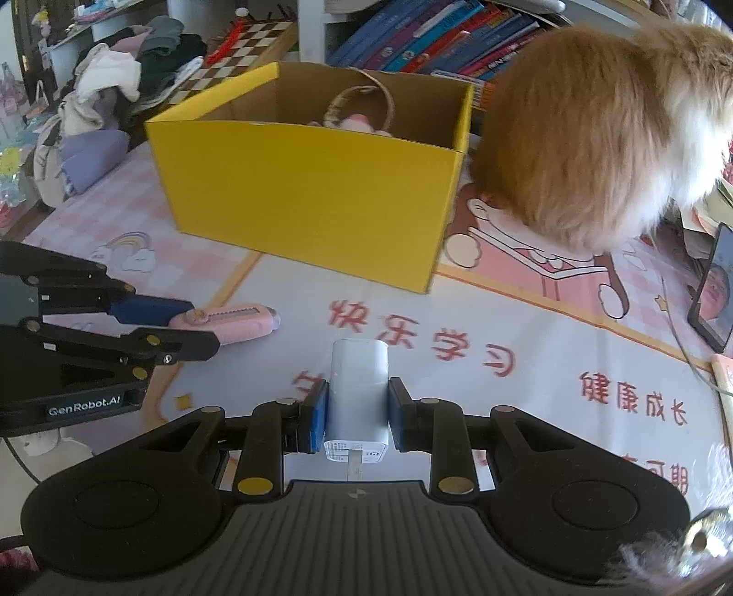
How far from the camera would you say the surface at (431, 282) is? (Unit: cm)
Roughly 24.6 centimeters from the viewpoint.
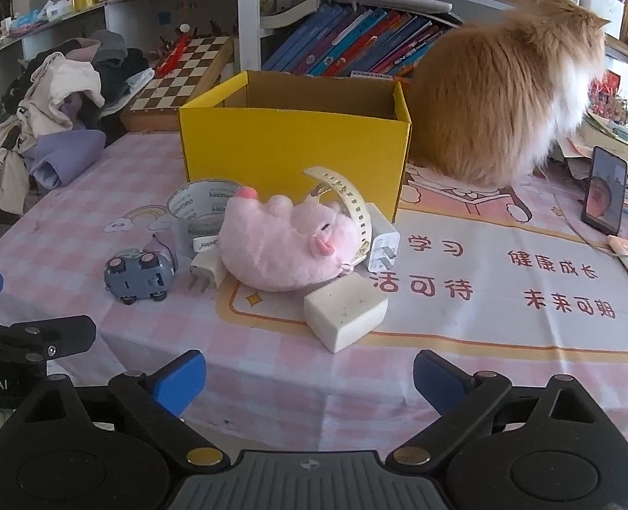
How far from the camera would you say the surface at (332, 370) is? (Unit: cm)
Roughly 24.6 centimeters from the viewpoint.
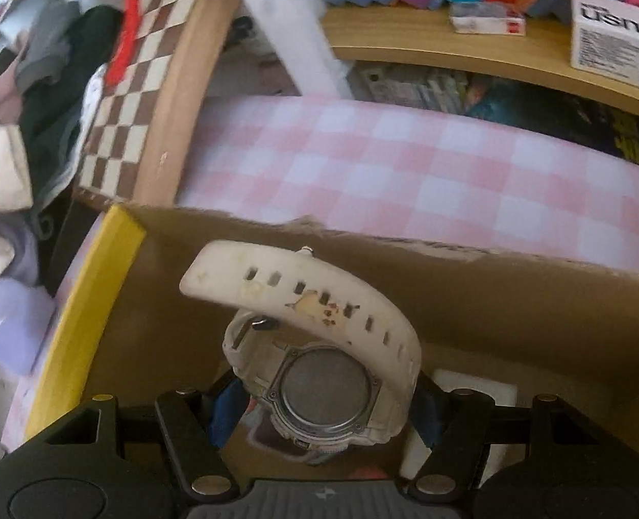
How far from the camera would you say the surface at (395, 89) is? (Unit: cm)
Roughly 34.2 centimeters from the viewpoint.
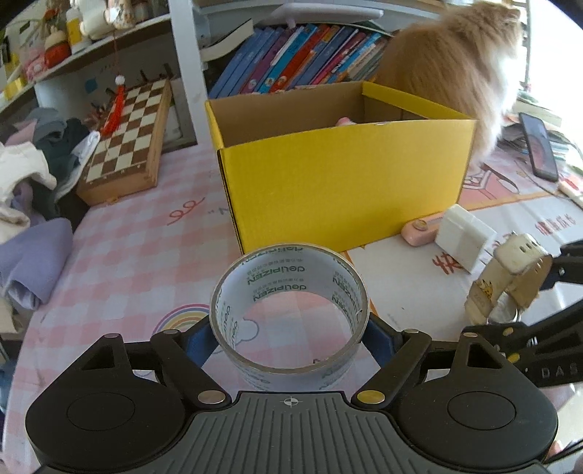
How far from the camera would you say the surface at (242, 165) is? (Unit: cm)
Roughly 16.1 centimeters from the viewpoint.
